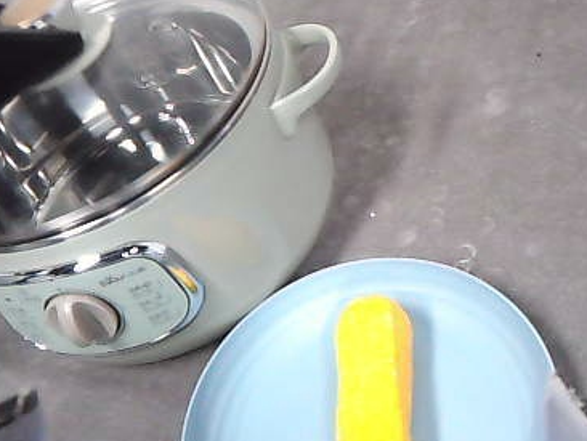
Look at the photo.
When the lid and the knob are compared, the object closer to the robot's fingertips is the knob.
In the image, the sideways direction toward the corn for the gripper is right.
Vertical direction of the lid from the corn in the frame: up
